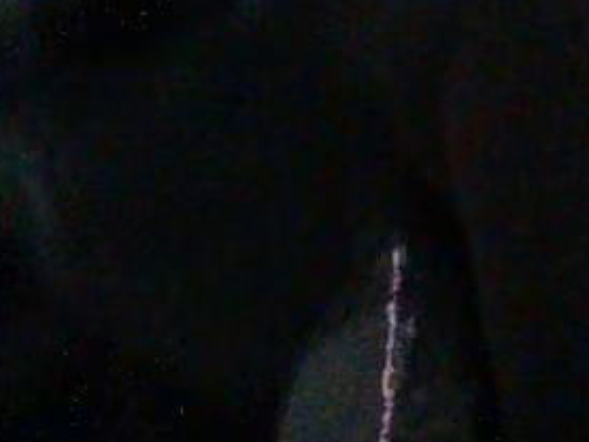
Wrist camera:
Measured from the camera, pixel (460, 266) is 65 millimetres away.
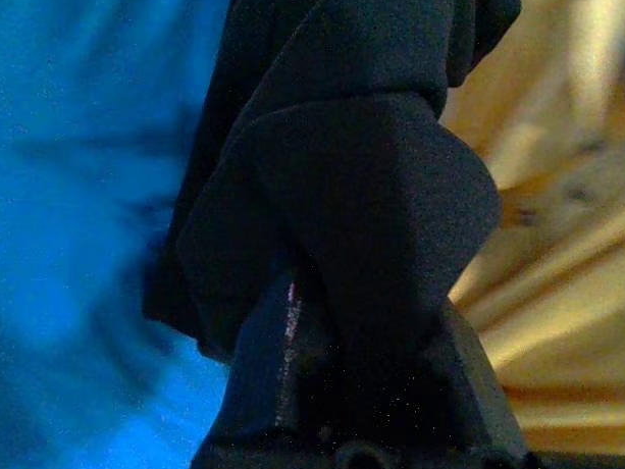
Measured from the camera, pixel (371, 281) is 64 millimetres away.
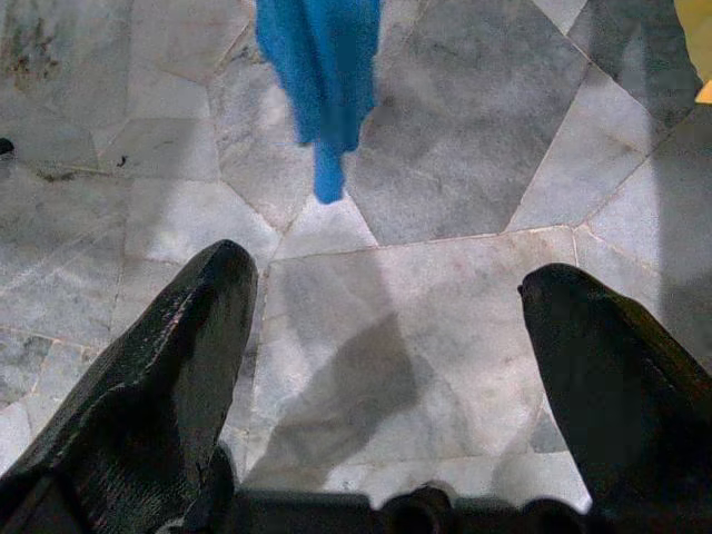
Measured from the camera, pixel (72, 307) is 733 millimetres away.
